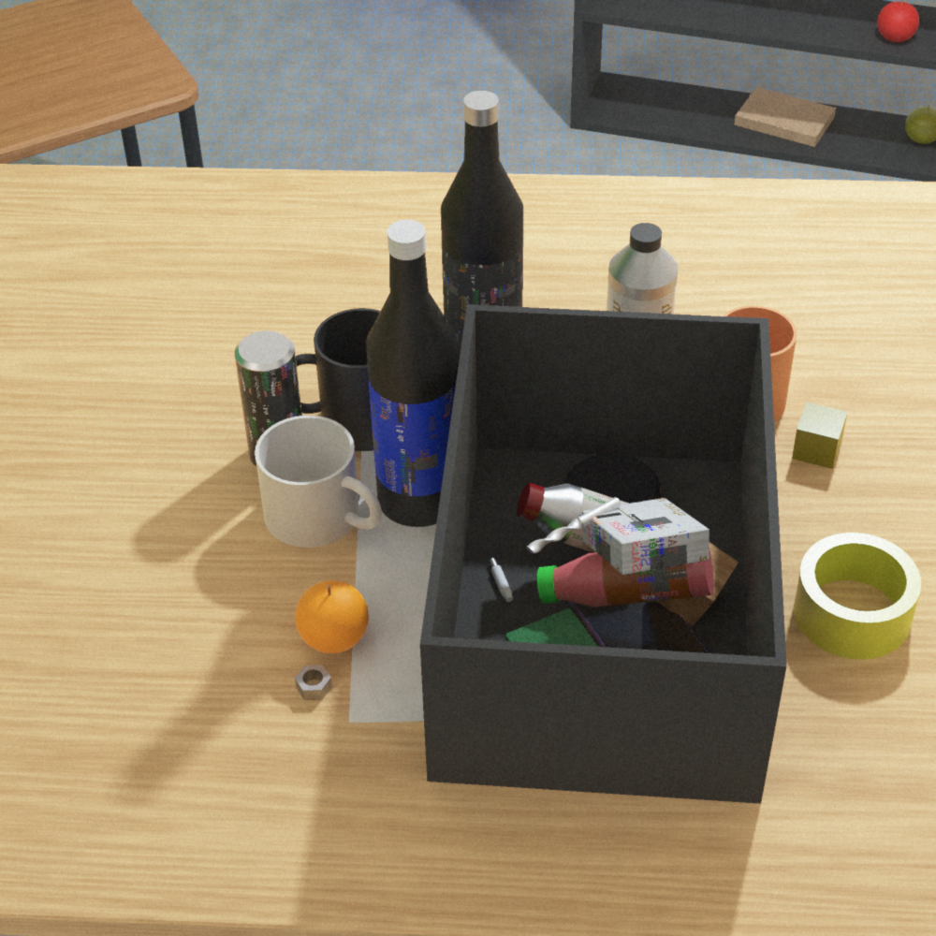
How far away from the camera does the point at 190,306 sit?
1.772 m

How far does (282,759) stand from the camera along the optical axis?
137.3 cm

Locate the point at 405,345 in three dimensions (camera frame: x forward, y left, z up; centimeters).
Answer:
(140.8, 5.1, 9.9)

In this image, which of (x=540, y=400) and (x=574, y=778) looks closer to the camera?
(x=574, y=778)

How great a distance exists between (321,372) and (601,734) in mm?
463

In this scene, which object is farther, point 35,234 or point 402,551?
point 35,234

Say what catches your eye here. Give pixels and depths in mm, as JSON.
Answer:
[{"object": "block", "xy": [819, 435], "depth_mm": 1572}]

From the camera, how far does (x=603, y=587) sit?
1.395 meters

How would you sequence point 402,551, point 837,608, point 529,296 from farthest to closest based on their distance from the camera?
1. point 529,296
2. point 402,551
3. point 837,608

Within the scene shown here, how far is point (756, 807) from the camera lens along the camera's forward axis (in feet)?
4.381

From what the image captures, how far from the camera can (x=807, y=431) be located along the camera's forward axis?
157.4 centimetres

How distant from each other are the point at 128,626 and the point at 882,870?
647 millimetres

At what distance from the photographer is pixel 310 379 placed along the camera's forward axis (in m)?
1.690

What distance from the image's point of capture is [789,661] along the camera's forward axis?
1436 millimetres

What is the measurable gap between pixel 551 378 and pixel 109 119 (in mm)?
1474

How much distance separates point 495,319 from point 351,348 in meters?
0.186

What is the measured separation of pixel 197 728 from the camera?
1.395m

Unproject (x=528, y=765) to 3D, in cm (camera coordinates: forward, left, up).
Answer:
(132.9, -4.6, -22.8)
